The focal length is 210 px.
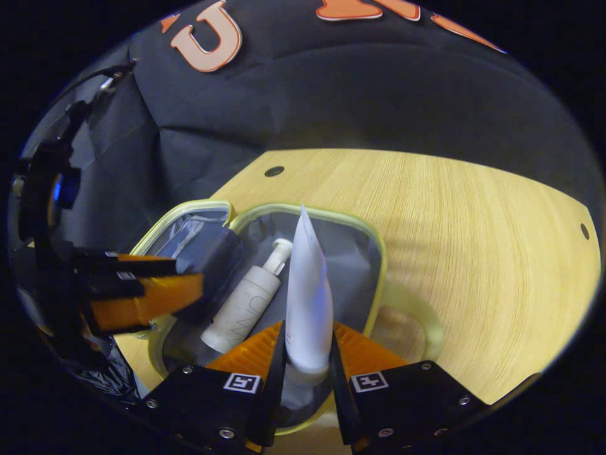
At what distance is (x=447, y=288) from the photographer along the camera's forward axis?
0.633ft

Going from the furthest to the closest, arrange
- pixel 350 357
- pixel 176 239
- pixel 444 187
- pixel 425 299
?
pixel 176 239
pixel 444 187
pixel 425 299
pixel 350 357

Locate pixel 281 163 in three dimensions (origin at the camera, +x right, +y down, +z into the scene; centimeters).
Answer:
(-5.6, -19.2, 51.8)

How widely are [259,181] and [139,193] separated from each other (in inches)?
20.33

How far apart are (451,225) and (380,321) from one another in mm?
195

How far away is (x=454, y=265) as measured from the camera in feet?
0.687

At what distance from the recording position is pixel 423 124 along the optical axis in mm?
312

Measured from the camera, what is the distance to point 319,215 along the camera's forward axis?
239 millimetres

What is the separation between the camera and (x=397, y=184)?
349 mm

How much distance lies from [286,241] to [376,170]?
26.6 cm

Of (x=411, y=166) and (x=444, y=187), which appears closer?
(x=444, y=187)

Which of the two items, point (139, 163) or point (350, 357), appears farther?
point (139, 163)

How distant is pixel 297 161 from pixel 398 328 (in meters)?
0.471

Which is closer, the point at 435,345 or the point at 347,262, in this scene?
the point at 435,345

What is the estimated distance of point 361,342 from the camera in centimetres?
10.3

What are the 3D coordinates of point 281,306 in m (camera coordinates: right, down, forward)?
(-0.027, 0.110, 0.231)

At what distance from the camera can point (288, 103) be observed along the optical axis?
396 mm

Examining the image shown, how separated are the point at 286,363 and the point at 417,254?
22.3 cm

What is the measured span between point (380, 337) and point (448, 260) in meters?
0.145

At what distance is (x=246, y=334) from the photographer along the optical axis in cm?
19.8

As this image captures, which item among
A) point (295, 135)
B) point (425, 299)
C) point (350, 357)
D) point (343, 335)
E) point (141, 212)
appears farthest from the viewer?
point (141, 212)

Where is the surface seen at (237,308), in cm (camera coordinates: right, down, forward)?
(-7.5, 10.3, 20.4)

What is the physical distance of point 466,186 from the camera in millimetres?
294
